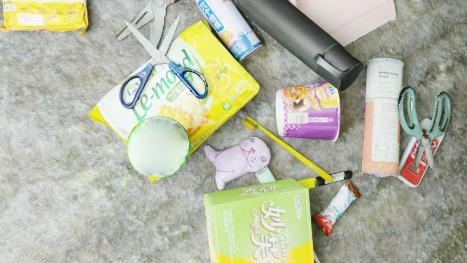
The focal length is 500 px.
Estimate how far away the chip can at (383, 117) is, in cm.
92.2
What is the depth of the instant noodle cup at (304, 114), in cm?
86.4
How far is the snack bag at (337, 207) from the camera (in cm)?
89.3
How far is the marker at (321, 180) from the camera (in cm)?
89.8
